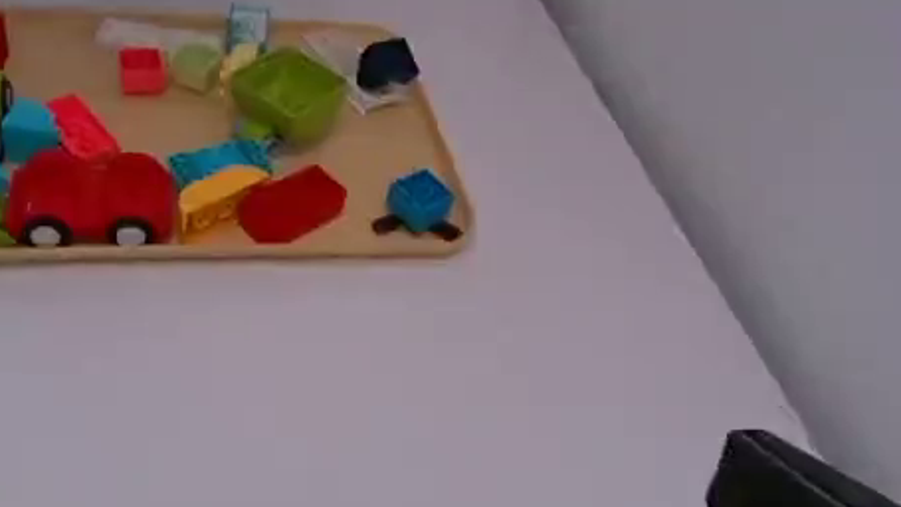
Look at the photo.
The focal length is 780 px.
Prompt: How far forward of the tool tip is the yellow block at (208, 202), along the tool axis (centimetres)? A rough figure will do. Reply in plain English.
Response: Still 34 centimetres.

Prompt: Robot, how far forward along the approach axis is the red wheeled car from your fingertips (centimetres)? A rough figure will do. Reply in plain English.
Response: It's 34 centimetres.

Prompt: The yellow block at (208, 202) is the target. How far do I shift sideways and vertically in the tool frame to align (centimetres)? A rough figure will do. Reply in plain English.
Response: It's 8 centimetres to the left and 13 centimetres down in the gripper's frame.

